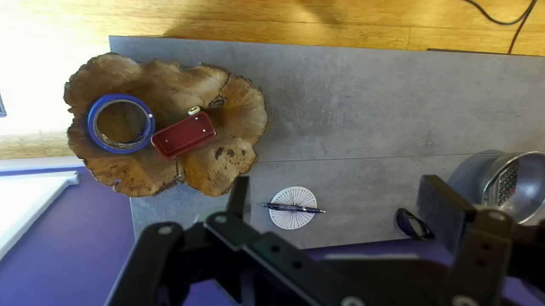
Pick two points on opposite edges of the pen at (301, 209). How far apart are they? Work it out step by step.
Real size ≈ 13.9 cm
Opposite edges: (262, 205), (325, 212)
Size in the image = √((325 - 262)² + (212 - 205)²) = 63 px
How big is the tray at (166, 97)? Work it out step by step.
Real size ≈ 29.3 cm
Opposite edges: (72, 118), (257, 141)
Size in the image = √((257 - 72)² + (141 - 118)²) = 186 px
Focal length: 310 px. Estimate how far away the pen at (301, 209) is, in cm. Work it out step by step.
Distance from the camera = focal length · real size / size in the image = 310 · 13.9 / 63 = 68.4 cm
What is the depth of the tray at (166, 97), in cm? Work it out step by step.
Distance from the camera = focal length · real size / size in the image = 310 · 29.3 / 186 = 48.8 cm
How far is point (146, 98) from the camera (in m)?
0.51
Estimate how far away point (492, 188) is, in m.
0.72
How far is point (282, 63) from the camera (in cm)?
55.9
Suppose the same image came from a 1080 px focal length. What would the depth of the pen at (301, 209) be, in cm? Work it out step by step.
Distance from the camera = focal length · real size / size in the image = 1080 · 13.9 / 63 = 238.3 cm
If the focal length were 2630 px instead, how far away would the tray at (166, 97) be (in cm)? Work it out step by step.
Distance from the camera = focal length · real size / size in the image = 2630 · 29.3 / 186 = 414.3 cm
